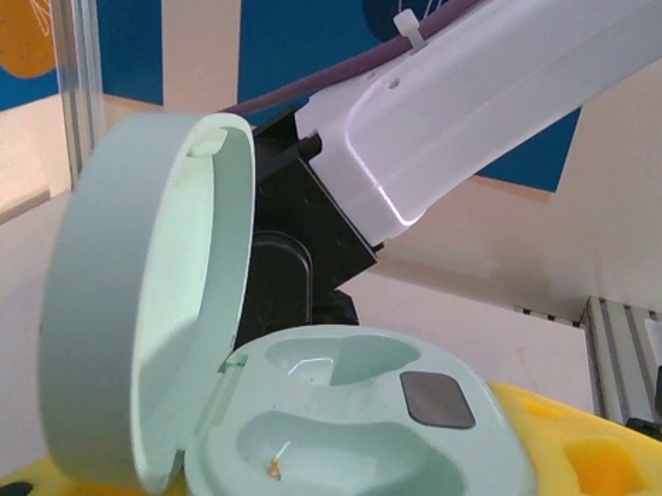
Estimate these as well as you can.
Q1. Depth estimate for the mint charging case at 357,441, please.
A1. 2.6 in

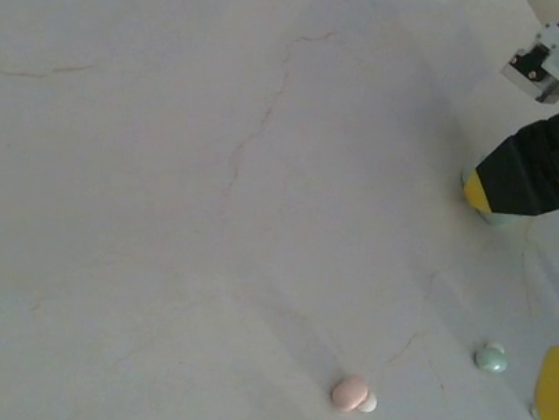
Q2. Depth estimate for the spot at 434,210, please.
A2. 17.0 in

